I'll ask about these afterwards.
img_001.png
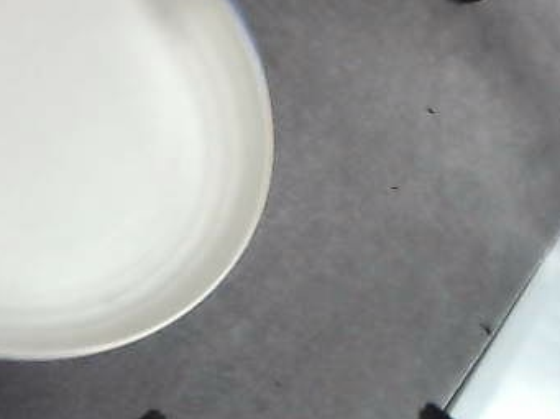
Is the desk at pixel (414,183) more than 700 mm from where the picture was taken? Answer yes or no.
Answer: No
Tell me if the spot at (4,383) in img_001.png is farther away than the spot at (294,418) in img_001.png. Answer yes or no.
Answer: No
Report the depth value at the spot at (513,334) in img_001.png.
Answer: 463 mm
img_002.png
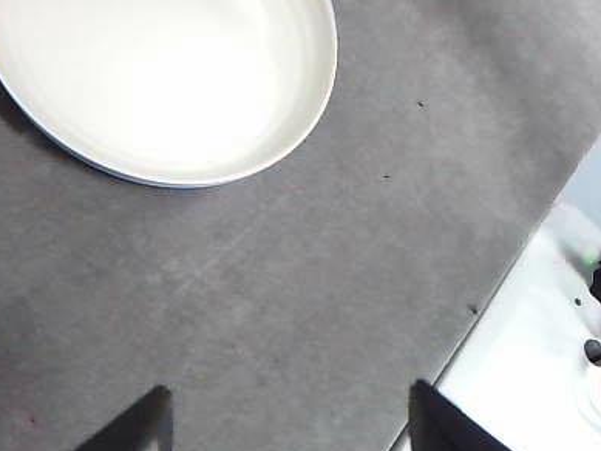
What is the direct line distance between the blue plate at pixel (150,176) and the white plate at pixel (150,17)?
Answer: 123 mm
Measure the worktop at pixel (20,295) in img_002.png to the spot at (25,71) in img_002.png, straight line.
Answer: 122 mm
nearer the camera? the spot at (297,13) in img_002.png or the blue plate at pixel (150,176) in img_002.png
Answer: The blue plate at pixel (150,176) in img_002.png
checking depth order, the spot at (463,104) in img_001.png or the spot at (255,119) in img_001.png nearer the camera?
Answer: The spot at (255,119) in img_001.png
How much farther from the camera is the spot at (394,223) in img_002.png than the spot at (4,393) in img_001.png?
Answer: 149 mm
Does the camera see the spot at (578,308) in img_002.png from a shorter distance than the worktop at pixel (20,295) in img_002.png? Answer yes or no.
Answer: No
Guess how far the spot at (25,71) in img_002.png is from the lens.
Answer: 373 mm
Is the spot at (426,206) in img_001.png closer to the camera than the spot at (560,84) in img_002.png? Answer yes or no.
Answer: Yes
